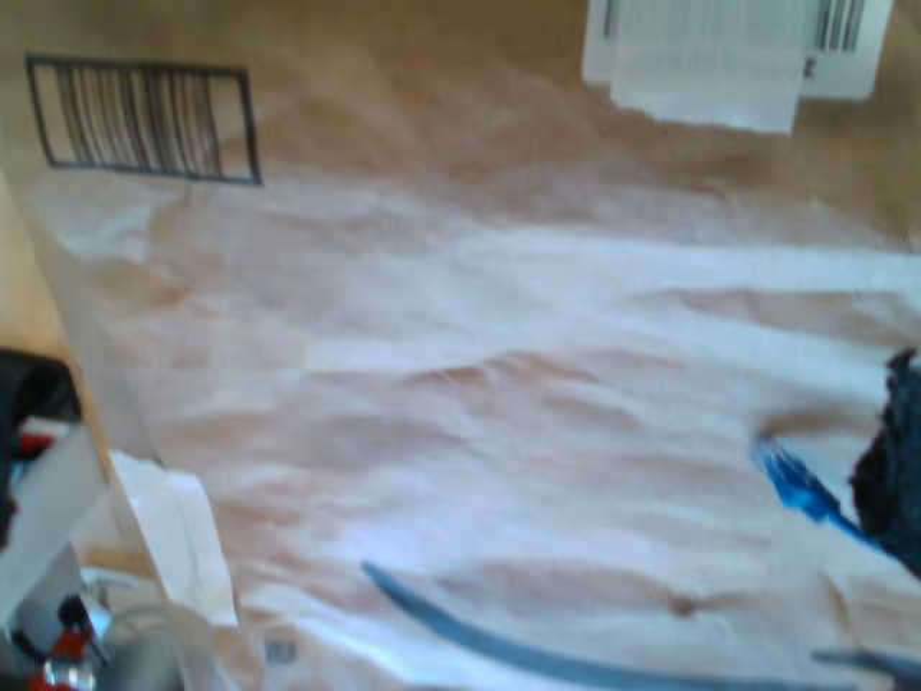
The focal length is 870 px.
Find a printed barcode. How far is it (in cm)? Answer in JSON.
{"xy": [154, 118], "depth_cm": 27.3}
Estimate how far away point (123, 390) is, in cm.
39.2
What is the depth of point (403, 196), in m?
0.27
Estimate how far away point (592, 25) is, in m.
0.23
